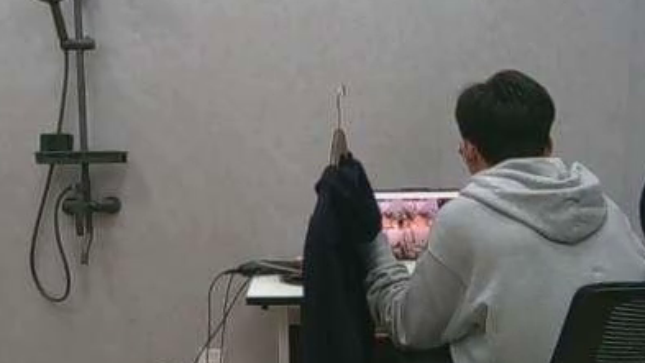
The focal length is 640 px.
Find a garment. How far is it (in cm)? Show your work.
Position in the image: (530, 234)
Endpoints: (416, 348), (610, 200)
Apparent size = √((610 − 416)² + (348 − 200)²) = 244 px
Real size ≈ 45.9 cm
Depth = focal length × real size ÷ apparent size = 640 × 45.9 ÷ 244 = 120.4 cm
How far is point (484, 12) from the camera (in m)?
2.126
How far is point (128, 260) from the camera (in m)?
2.226
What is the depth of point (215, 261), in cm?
222.9
